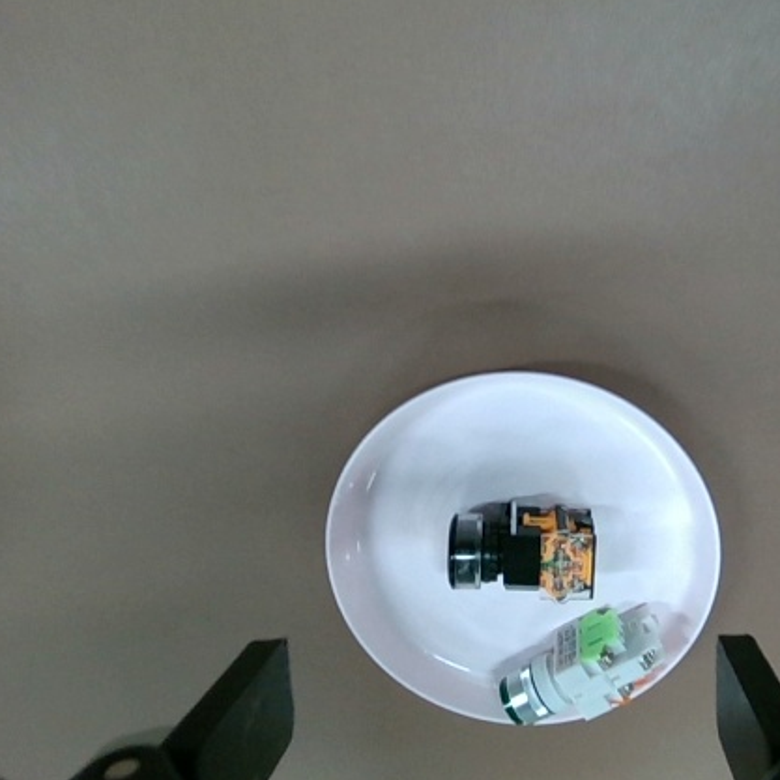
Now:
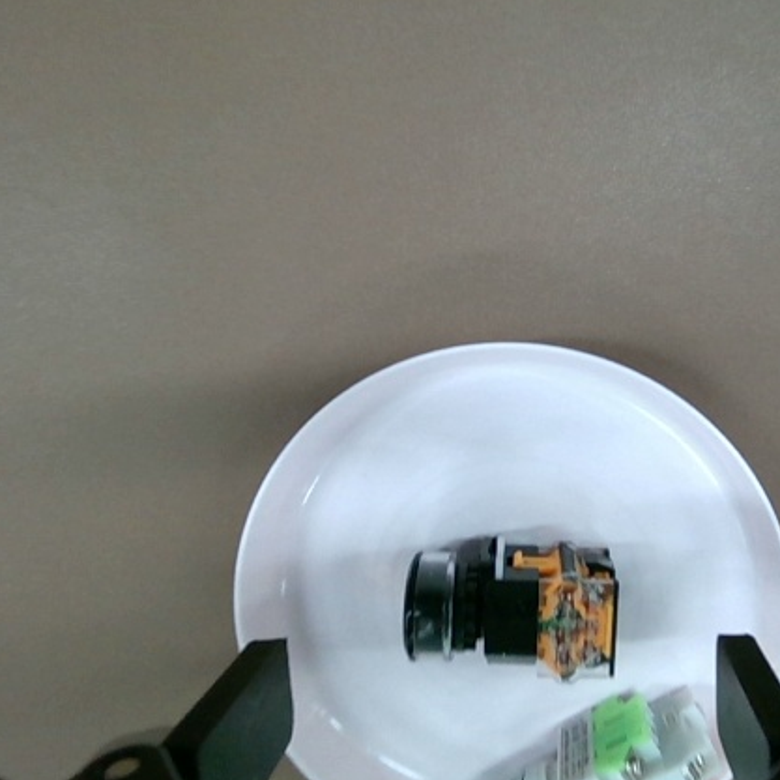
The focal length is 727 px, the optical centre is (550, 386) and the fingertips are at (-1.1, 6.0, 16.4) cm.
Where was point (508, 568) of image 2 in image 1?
[520, 526]
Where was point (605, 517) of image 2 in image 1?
[588, 486]
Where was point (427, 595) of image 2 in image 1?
[463, 545]
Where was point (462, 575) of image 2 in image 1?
[487, 531]
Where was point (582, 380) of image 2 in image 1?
[571, 395]
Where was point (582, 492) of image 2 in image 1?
[572, 469]
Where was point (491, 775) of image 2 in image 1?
[508, 663]
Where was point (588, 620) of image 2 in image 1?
[575, 561]
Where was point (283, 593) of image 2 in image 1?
[358, 543]
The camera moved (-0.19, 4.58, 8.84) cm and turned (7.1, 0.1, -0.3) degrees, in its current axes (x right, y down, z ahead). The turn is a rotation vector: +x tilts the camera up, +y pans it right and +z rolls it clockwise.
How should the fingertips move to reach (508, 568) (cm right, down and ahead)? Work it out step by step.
In image 1: (520, 526)
Lens distortion: small
Without the rotation = (520, 526) rotated by (-7.1, -0.1, 0.3) degrees = (517, 622)
Shift in y = 622 − 568 = 54 px
Pixels from centre = 622 − 386 = 236 px
Depth = (focal length × move down − pixels from centre × move ahead) / shift = (727 × 4.58 − 236 × 8.84) / 54 = (3329.66 − 2086.24) / 54 = 1243.42 / 54 = 23.0 cm
Right of the camera = (x − centre x) × depth / focal length = (508 − 550) × 23.0 / 727 = -1.3 cm
Down from the camera = (y − centre y) × depth / focal length = (568 − 386) × 23.0 / 727 = 5.8 cm
Offset = (right, down, depth) − fingertips = (-1.3, 5.8, 23.0) − (-1.1, 6.0, 16.4) = (-0.2, -0.2, 6.6) cm
Between the fingers? no
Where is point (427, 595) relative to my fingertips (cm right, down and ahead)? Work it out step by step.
In image 1: (463, 545)
Lens distortion: small
Without the rotation = (463, 545) rotated by (-7.1, -0.1, 0.3) degrees = (457, 642)
Shift in y = 642 − 595 = 47 px
Pixels from centre = 642 − 386 = 256 px
Depth = (focal length × move down − pixels from centre × move ahead) / shift = (727 × 4.58 − 256 × 8.84) / 47 = (3329.66 − 2263.04) / 47 = 1066.62 / 47 = 22.7 cm
Right of the camera = (x − centre x) × depth / focal length = (427 − 550) × 22.7 / 727 = -3.8 cm
Down from the camera = (y − centre y) × depth / focal length = (595 − 386) × 22.7 / 727 = 6.5 cm
Offset = (right, down, depth) − fingertips = (-3.8, 6.5, 22.7) − (-1.1, 6.0, 16.4) = (-2.7, 0.5, 6.3) cm
Between the fingers? no
